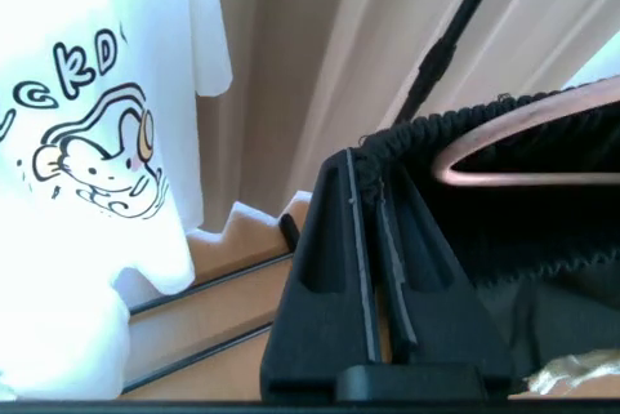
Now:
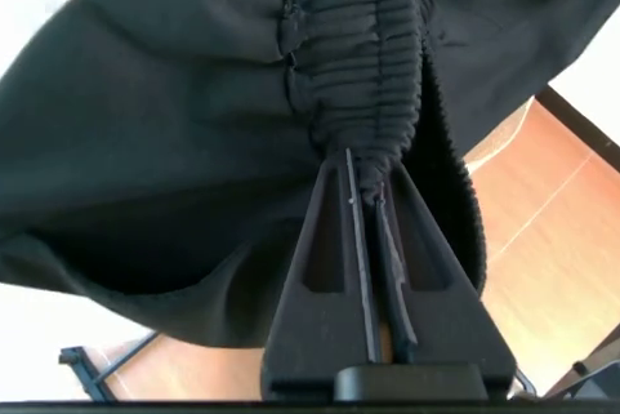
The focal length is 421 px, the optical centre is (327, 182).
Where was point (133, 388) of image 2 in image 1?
out of view
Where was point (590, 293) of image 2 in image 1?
out of view
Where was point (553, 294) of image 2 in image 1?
out of view
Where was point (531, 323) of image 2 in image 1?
out of view
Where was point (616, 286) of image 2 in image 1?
out of view
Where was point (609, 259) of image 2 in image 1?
out of view
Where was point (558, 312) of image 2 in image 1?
out of view
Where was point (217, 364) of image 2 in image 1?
out of view
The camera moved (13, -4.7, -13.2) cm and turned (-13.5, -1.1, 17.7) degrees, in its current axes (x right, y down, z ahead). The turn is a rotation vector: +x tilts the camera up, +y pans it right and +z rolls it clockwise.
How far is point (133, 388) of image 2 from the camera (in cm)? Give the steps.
In image 1: out of view, so can't triangulate
Estimated depth: about 115.6 cm
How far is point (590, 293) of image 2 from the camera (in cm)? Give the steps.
In image 1: out of view, so can't triangulate
Estimated depth: about 130.6 cm
